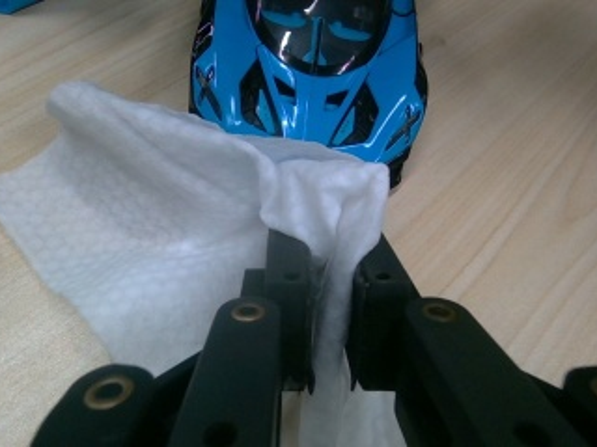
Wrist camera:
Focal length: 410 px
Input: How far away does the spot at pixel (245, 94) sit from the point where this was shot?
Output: The camera is 10.7 cm from the spot at pixel (245, 94).
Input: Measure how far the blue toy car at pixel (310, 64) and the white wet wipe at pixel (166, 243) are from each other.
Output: Estimated: 6.3 cm.
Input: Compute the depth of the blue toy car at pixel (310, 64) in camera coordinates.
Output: Roughly 11.3 cm.
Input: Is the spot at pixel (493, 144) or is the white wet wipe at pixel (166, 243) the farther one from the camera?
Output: The more distant is the spot at pixel (493, 144).
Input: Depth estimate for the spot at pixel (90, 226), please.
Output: That's 9.3 cm.
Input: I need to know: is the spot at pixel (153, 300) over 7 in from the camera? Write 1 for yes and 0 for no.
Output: 0
